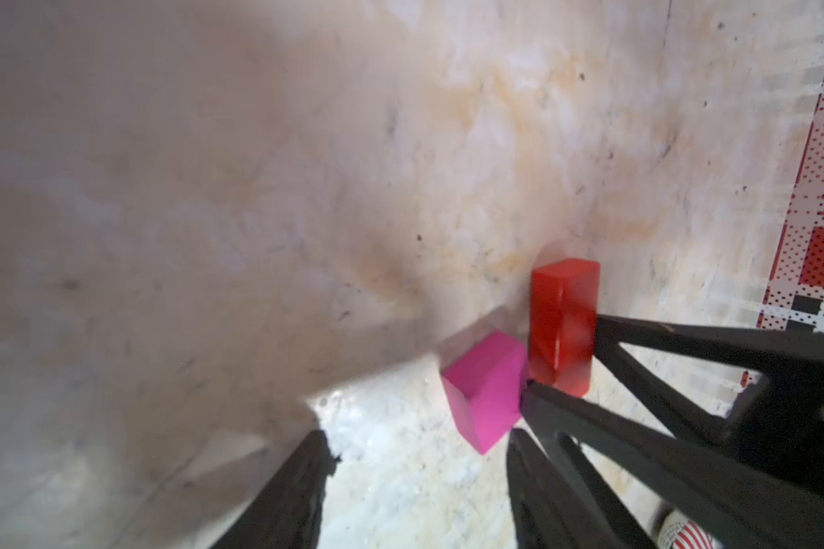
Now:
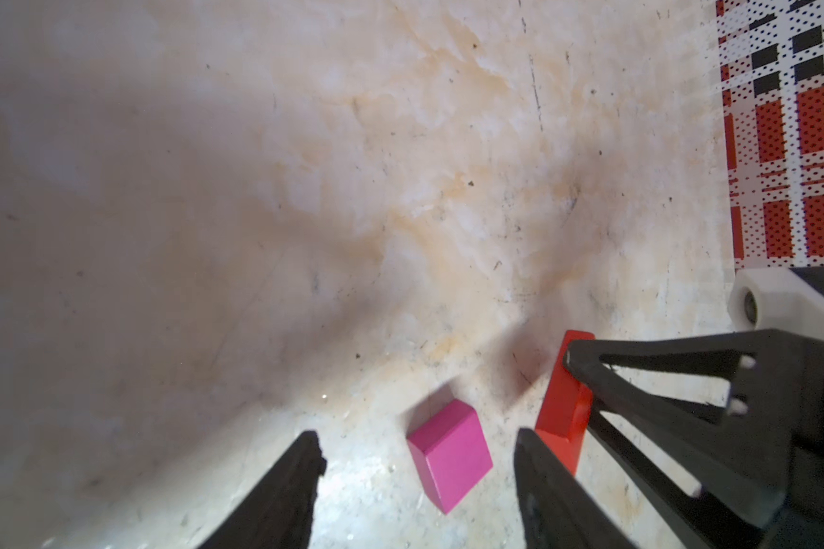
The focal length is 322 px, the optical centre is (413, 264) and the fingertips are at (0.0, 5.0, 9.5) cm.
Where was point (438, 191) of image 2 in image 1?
[548, 67]
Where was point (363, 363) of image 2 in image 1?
[423, 249]
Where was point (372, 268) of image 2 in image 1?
[457, 134]
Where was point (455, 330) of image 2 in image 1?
[522, 247]
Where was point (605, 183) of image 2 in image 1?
[698, 142]
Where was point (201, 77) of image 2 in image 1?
out of view
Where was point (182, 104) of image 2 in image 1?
out of view
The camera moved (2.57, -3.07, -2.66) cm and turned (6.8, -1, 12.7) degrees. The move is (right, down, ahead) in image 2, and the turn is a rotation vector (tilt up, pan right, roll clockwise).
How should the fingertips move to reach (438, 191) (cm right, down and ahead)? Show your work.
In image 1: (548, 67)
Lens distortion: small
Without the rotation = (548, 67) rotated by (-6.8, 1, -12.7) degrees = (506, 92)
Disparity in y = 92 - 191 = -99 px
Pixels from centre = 92 - 264 = -172 px
Depth = (focal length * move down - pixels from centre * move ahead) / disparity = (322 * (-3.07) - (-172) * (-2.66)) / (-99) = (-988.54 - 457.52) / (-99) = -1446.06 / (-99) = 14.6 cm
Right of the camera ~ 1.1 cm
Down from the camera ~ -3.1 cm
Offset = (right, down, depth) - fingertips = (1.1, -3.1, 14.6) - (0.0, 5.0, 9.5) = (1.1, -8.1, 5.1) cm
Is that point where the fingertips would close? no
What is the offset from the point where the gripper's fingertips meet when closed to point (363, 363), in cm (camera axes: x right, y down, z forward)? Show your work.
In image 1: (423, 249)
Lens distortion: small, but non-square pixels can throw off triangulation
Estimated depth ~ 13.1 cm
Right of the camera ~ -2.0 cm
Down from the camera ~ 3.8 cm
Offset = (right, down, depth) - fingertips = (-2.0, 3.8, 13.1) - (0.0, 5.0, 9.5) = (-2.0, -1.2, 3.6) cm
Is that point where the fingertips would close? no
